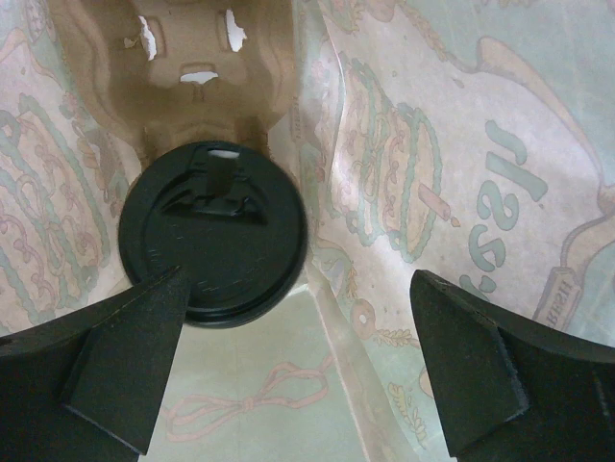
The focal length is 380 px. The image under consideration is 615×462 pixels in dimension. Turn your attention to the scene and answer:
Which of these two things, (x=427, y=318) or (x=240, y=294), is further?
(x=240, y=294)

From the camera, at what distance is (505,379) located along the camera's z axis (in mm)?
80

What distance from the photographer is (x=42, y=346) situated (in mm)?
71

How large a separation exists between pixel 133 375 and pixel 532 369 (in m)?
0.096

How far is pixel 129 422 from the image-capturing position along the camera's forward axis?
10.0cm

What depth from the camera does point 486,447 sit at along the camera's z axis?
0.290 feet

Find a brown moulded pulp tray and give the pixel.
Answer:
[192, 68]

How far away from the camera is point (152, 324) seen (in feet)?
0.375

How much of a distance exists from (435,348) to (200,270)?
101mm

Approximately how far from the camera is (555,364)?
0.065 m

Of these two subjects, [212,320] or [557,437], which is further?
[212,320]

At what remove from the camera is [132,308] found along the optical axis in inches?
4.00

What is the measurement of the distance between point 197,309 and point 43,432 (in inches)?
3.71

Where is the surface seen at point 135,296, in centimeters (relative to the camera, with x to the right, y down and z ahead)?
(-4.9, 1.9, 10.7)

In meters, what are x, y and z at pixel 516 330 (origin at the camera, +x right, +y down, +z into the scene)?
(0.047, 0.023, 0.084)

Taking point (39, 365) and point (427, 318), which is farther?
point (427, 318)

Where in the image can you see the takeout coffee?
(213, 234)

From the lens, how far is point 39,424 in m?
0.067
